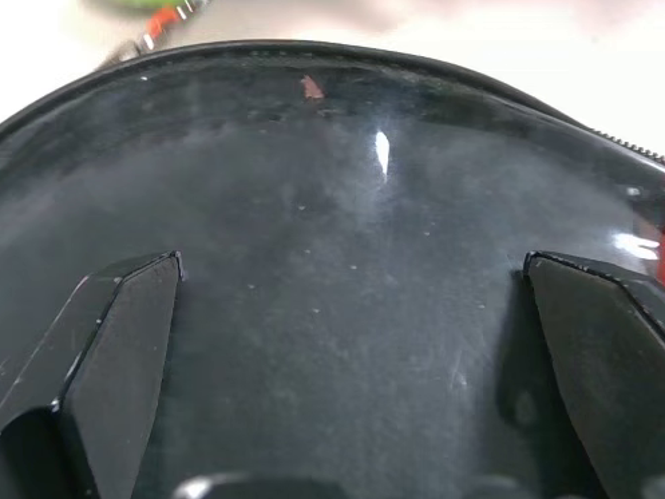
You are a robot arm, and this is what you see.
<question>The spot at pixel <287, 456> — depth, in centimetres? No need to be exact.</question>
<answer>Maybe 9 cm.</answer>
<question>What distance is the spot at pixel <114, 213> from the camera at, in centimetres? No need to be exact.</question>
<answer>The camera is 12 cm from the spot at pixel <114, 213>.</answer>
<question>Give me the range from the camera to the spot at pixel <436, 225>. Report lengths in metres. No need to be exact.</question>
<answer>It's roughly 0.11 m from the lens.</answer>
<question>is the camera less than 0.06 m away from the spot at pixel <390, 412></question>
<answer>No.</answer>
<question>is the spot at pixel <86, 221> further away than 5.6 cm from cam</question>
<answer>Yes.</answer>
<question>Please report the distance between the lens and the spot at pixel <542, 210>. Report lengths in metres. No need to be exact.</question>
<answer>0.11 m from the camera.</answer>
